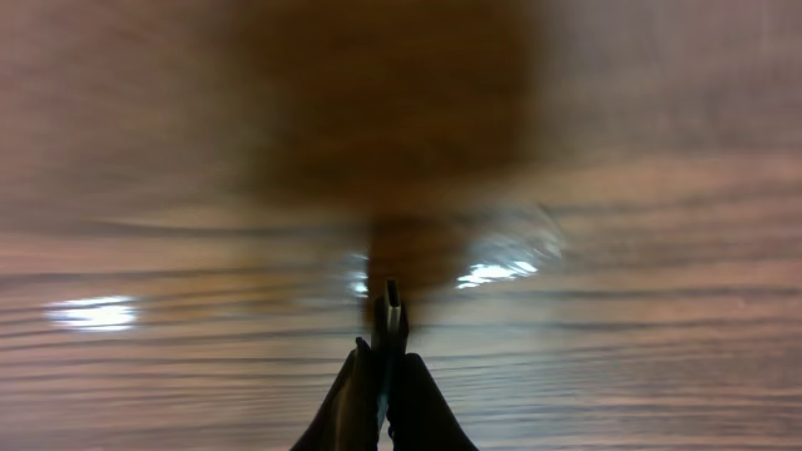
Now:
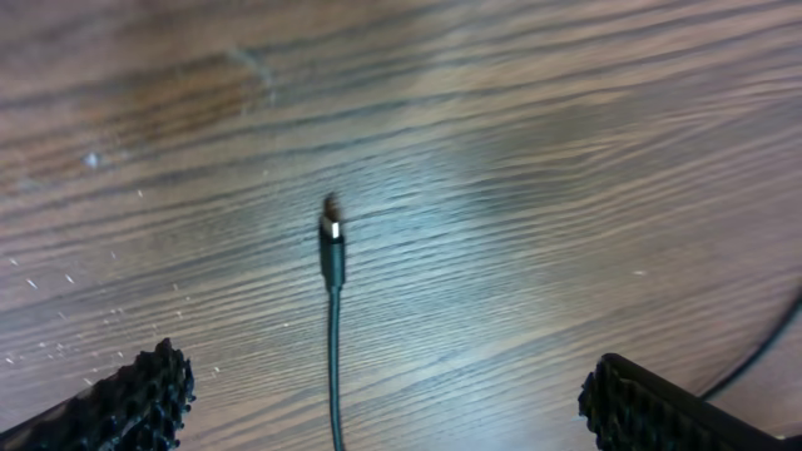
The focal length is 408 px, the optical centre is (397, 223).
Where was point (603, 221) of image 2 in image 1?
out of view
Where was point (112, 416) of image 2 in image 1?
on the gripper
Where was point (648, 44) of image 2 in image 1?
out of view
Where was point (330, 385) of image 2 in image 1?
out of view
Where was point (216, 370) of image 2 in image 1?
out of view
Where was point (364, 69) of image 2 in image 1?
[685, 244]
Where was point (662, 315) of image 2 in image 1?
out of view
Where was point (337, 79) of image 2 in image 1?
[645, 252]
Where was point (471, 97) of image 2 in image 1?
out of view
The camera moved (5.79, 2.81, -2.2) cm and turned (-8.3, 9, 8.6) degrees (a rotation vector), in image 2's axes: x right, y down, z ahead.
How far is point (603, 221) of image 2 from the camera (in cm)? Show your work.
Match in image 1: out of view, so can't triangulate
Estimated depth: about 16.4 cm
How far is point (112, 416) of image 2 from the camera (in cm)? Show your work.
Match in image 1: it moves with the camera, so can't triangulate
Estimated depth: about 6.8 cm
